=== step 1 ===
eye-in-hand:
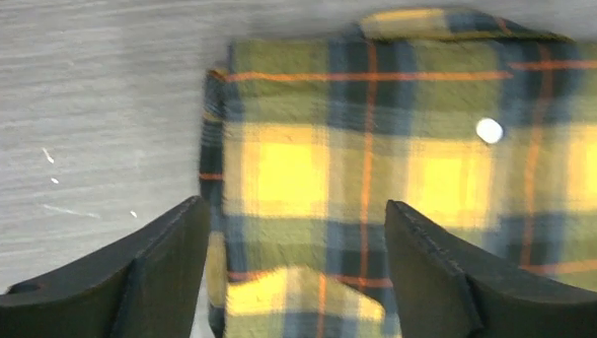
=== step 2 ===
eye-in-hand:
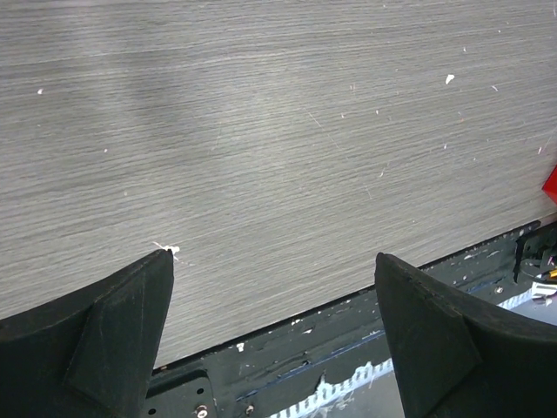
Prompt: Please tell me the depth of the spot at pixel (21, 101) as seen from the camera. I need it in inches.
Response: 8.0

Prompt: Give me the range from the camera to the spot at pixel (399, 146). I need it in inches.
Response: 13.2

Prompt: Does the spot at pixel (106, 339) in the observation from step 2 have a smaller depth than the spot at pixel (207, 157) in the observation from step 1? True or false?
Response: true

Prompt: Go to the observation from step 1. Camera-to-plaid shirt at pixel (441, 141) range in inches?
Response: 9.9

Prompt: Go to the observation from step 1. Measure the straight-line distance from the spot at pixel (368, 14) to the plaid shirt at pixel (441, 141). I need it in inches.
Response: 3.8

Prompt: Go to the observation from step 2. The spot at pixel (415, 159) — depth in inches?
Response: 13.8

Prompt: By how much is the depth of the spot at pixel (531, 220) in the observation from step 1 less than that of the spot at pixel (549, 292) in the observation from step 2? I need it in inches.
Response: 10.8

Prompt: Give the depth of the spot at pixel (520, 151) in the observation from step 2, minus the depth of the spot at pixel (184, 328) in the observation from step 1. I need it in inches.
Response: 11.6

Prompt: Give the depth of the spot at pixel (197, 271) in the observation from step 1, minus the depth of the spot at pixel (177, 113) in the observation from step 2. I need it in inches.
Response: -4.3

